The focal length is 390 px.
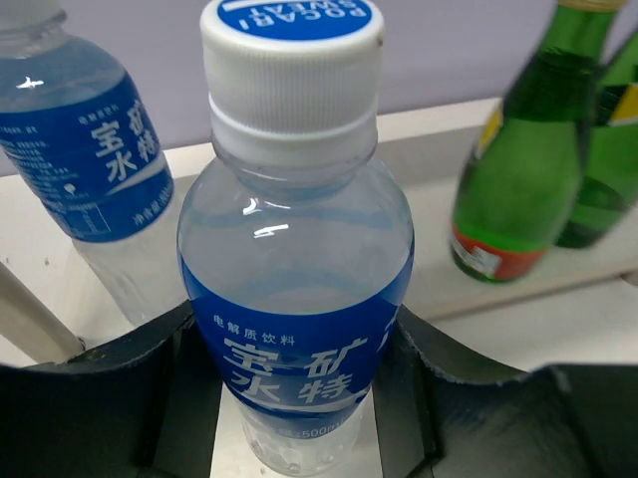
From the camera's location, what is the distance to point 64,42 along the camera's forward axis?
0.504ft

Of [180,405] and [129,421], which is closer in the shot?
[129,421]

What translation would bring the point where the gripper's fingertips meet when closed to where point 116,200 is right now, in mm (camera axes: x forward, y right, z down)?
(29, -87, -37)

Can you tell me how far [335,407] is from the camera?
11.7 centimetres

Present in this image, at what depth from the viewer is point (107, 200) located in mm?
176

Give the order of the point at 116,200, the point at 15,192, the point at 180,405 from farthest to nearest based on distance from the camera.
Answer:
the point at 15,192 > the point at 116,200 > the point at 180,405

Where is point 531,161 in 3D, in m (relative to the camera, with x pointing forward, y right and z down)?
(0.203, 0.113, -0.042)

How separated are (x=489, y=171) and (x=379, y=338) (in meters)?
0.161

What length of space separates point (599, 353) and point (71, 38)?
15.41 inches

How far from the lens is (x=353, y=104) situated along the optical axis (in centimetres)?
6.5

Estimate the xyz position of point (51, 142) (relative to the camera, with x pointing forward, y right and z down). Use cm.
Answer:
(15.3, -10.5, -3.9)

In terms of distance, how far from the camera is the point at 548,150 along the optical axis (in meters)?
0.199

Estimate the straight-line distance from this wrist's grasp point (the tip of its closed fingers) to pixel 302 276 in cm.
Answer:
7.1

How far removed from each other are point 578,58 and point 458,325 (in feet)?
0.703

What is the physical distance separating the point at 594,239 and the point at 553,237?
0.224 ft

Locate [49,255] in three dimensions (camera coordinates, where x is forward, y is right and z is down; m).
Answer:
(0.409, -0.284, 0.015)

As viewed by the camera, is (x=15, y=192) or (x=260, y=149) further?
(x=15, y=192)

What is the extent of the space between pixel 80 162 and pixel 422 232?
23.8cm

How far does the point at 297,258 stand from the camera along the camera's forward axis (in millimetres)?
79

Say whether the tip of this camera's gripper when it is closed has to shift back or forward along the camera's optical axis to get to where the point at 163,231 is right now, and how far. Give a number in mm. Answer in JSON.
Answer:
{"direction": "forward", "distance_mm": 66}

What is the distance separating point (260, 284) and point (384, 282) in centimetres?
2.7

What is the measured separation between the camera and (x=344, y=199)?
0.081m

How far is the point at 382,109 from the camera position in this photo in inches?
22.20

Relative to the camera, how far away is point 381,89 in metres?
0.542

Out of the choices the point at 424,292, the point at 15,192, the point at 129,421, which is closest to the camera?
the point at 129,421

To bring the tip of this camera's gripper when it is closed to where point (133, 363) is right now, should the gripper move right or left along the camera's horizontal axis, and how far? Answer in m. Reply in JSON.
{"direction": "left", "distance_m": 0.027}

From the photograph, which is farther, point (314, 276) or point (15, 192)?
point (15, 192)
